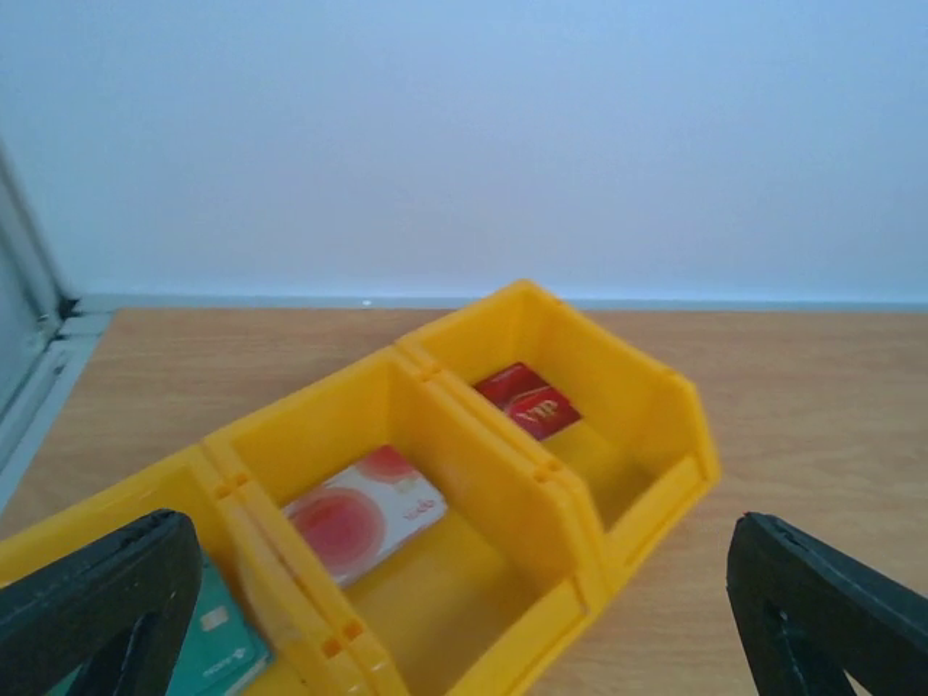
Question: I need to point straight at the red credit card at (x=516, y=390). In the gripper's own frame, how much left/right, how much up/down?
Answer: right 0.035 meters and down 0.132 meters

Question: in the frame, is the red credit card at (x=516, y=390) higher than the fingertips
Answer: yes

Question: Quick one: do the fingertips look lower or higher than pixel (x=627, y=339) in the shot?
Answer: lower

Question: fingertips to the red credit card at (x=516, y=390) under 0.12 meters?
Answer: no

